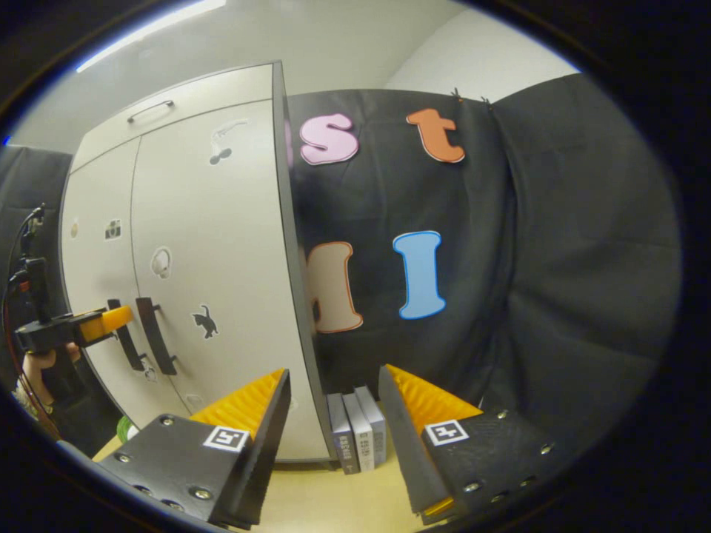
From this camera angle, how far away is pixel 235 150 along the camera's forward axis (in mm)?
277

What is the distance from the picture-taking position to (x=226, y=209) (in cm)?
28.0

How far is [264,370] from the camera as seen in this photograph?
0.304 m

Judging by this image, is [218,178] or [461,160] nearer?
[218,178]

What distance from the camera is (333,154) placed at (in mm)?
683

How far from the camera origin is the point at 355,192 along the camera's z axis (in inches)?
27.19

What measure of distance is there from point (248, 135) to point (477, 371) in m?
1.124

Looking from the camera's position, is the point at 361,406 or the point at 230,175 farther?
the point at 361,406

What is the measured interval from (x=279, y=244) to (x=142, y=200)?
0.249 m

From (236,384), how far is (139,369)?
191mm

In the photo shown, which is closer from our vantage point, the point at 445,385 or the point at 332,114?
the point at 332,114

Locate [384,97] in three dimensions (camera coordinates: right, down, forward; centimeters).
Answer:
(13.5, -72.9, 68.6)

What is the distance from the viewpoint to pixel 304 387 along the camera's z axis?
0.319 metres

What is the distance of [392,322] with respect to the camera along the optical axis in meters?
0.735

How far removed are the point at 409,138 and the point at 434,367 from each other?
0.905 m

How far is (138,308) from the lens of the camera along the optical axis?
9.75 inches

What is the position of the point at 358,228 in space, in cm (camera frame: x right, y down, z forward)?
(0.9, -12.8, 69.6)
